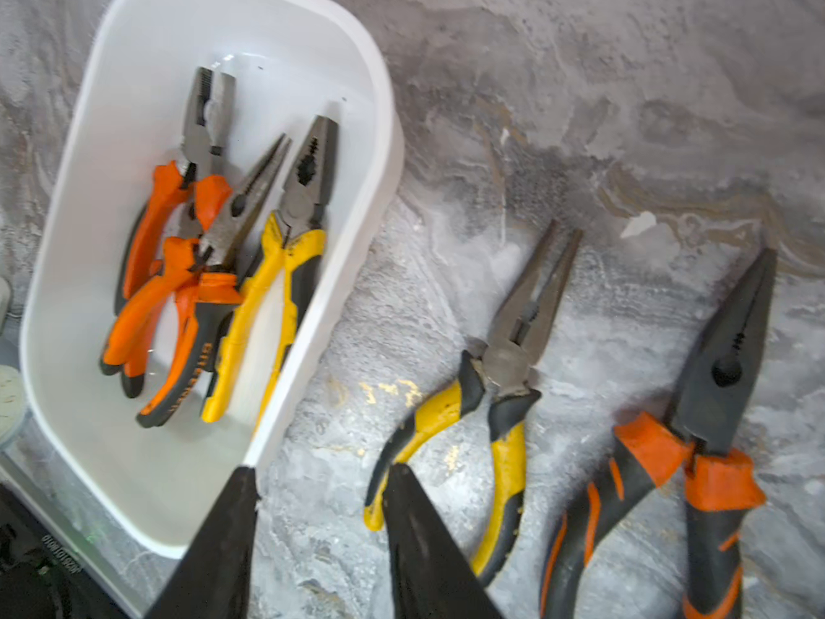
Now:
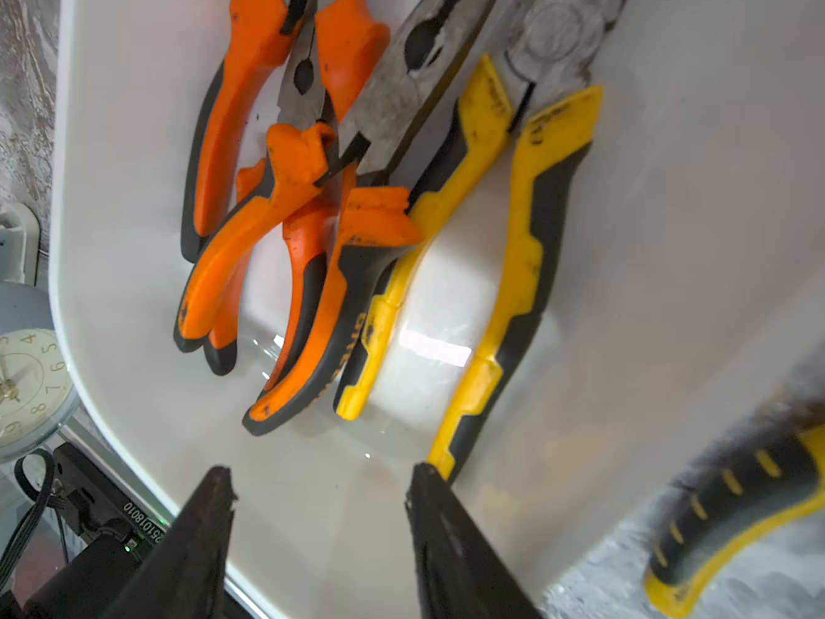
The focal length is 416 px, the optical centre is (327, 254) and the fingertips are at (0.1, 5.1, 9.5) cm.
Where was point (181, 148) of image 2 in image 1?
[119, 245]
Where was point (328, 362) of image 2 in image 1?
[187, 373]
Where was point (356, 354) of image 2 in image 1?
[213, 375]
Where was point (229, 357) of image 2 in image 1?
[138, 384]
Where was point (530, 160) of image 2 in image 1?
[288, 262]
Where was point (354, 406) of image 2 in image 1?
[212, 413]
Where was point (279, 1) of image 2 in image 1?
[178, 174]
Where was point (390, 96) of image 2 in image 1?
[223, 228]
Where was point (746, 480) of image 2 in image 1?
[394, 435]
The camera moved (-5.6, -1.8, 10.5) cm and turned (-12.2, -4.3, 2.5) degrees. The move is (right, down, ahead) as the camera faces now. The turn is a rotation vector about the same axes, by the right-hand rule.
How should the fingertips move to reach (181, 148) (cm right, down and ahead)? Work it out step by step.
Same point in image 1: (119, 245)
Lens distortion: small
With the camera's turn undone = (119, 245) rotated by (12.2, 4.3, -2.5) degrees = (150, 165)
Parallax in x = 150 - 181 = -31 px
Pixels from centre = 150 - 327 = -177 px
Depth = (focal length · move right - pixels from centre · move ahead) / parallax = (416 · (-5.6) - (-177) · 10.5) / (-31) = (-2329.6 - (-1858.5)) / (-31) = -471.1 / (-31) = 15.2 cm
Right of the camera ≈ -5.4 cm
Down from the camera ≈ -3.6 cm
Offset = (right, down, depth) - fingertips = (-5.4, -3.6, 15.2) - (0.1, 5.1, 9.5) = (-5.5, -8.7, 5.7) cm
Between the fingers? no
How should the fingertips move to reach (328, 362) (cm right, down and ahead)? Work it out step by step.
Same point in image 1: (187, 373)
Lens distortion: small
With the camera's turn undone = (187, 373) rotated by (12.2, 4.3, -2.5) degrees = (229, 285)
Parallax in x = 229 - 328 = -99 px
Pixels from centre = 229 - 327 = -98 px
Depth = (focal length · move right - pixels from centre · move ahead) / parallax = (416 · (-5.6) - (-98) · 10.5) / (-99) = (-2329.6 - (-1029)) / (-99) = -1300.6 / (-99) = 13.1 cm
Right of the camera ≈ 0.0 cm
Down from the camera ≈ 3.2 cm
Offset = (right, down, depth) - fingertips = (0.0, 3.2, 13.1) - (0.1, 5.1, 9.5) = (-0.1, -1.9, 3.6) cm
Between the fingers? no
